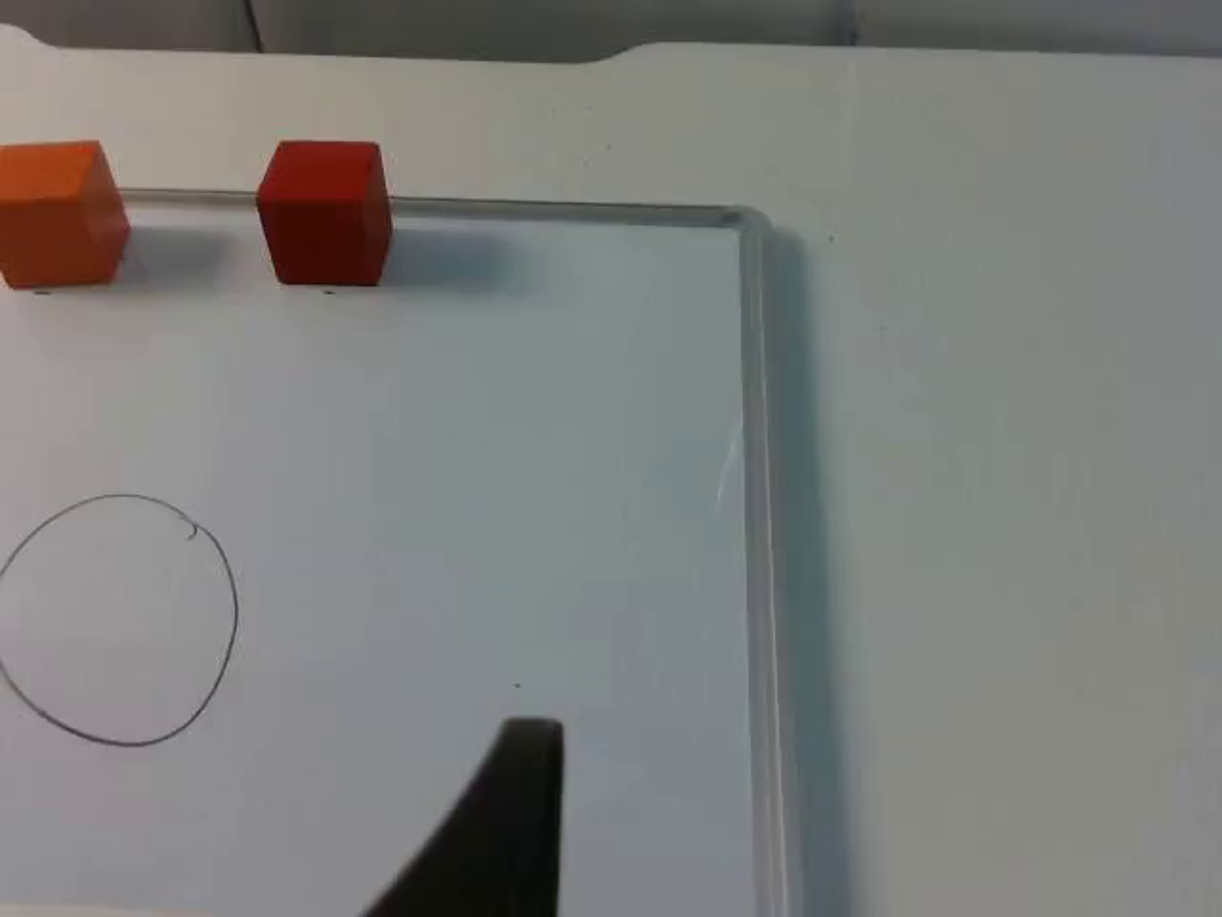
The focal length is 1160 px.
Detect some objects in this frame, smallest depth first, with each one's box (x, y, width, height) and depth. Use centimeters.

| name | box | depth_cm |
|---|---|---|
| whiteboard | [0, 203, 756, 714] | 48.4 |
| red cube | [258, 141, 133, 146] | 53.5 |
| orange cube | [0, 141, 130, 147] | 54.4 |

